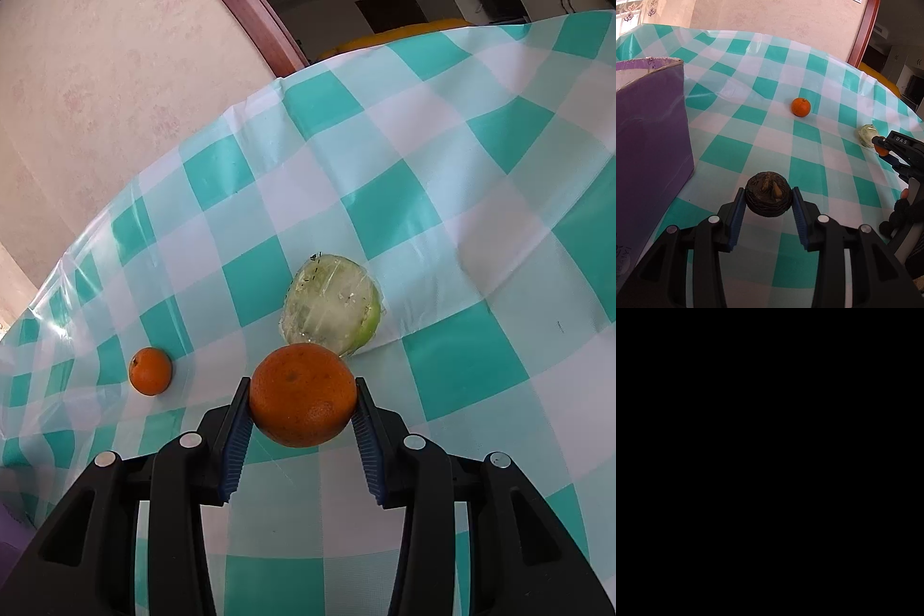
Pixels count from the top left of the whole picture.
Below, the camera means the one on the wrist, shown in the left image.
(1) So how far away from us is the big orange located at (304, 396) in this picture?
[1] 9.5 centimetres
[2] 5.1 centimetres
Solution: 1
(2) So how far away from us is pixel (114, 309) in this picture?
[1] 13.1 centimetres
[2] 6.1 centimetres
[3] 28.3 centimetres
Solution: 3
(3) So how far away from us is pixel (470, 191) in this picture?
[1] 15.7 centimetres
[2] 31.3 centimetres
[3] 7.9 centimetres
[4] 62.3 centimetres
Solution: 1
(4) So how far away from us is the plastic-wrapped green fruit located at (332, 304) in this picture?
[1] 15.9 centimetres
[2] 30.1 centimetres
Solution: 1
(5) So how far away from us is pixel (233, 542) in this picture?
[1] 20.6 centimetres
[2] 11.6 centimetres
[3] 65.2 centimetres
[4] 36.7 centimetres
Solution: 2
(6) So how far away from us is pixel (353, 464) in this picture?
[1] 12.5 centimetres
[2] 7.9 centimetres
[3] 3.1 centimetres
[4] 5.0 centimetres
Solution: 1
